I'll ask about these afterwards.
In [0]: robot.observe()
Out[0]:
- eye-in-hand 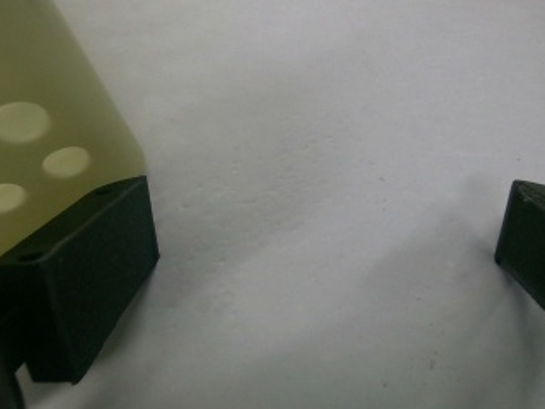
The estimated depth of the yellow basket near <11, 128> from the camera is 72 millimeters.
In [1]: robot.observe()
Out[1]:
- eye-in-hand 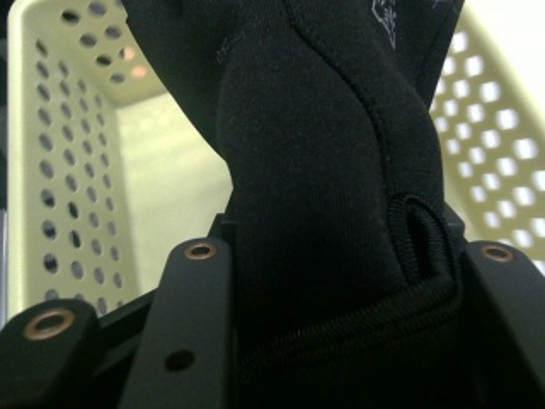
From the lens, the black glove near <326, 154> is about 74 millimeters away.
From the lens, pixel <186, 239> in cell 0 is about 100 millimeters away.
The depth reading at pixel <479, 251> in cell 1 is 76 millimeters.
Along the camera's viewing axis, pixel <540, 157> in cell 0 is 104 millimeters out.
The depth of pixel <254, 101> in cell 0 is 118 millimeters.
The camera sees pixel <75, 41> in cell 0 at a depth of 132 millimeters.
